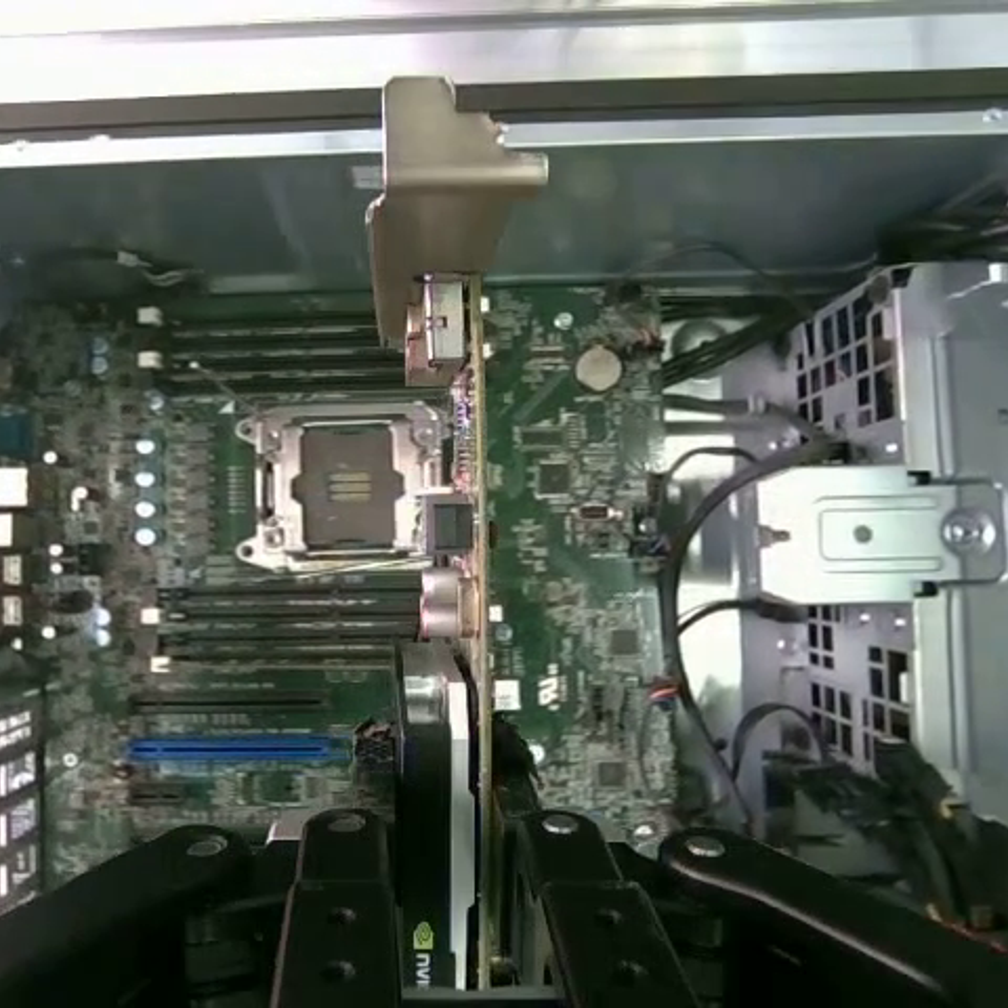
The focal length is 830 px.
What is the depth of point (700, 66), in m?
0.401
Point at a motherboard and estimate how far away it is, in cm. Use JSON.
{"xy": [204, 477], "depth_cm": 37.7}
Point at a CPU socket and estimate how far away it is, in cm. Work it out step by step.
Pixel: (345, 473)
Opposite edges: (338, 568), (341, 406)
Size in the image = √((341 - 338)² + (568 - 406)²) = 162 px
Actual size ≈ 7.4 cm
Depth = focal length · actual size / size in the image = 830 · 7.4 / 162 = 37.9 cm
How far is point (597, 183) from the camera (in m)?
0.266
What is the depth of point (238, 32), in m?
0.415
